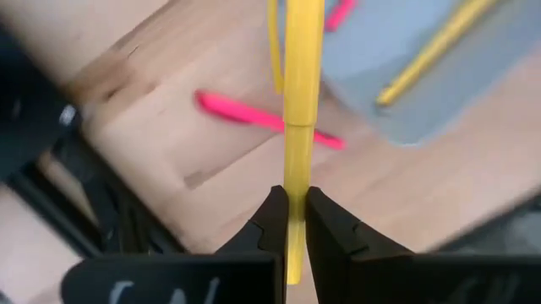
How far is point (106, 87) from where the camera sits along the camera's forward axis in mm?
230

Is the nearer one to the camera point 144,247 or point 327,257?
point 327,257

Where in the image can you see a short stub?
[293,262]

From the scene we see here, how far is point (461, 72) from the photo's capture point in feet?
0.780

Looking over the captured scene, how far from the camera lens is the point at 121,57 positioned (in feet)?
0.734

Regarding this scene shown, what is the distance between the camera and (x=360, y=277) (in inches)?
2.12

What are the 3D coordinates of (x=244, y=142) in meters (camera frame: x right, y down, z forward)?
(-0.025, -0.011, 0.249)

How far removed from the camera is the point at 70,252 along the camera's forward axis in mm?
262

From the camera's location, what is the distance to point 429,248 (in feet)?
0.955

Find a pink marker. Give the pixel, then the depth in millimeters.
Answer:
[263, 119], 236 millimeters

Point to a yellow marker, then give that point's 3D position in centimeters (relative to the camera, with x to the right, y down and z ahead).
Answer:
(303, 77), at (0.9, -2.3, 8.3)

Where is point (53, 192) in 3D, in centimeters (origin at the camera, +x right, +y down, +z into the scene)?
(-19.2, 3.3, 23.7)

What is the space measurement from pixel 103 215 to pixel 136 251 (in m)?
0.041

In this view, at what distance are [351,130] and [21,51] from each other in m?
0.266

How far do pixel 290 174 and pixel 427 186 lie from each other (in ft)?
0.746

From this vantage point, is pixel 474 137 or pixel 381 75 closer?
pixel 381 75

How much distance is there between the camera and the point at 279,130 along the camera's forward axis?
242 mm

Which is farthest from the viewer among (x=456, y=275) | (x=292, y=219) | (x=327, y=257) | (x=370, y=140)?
(x=370, y=140)

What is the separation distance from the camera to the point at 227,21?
22.1 cm

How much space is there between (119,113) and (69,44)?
64mm
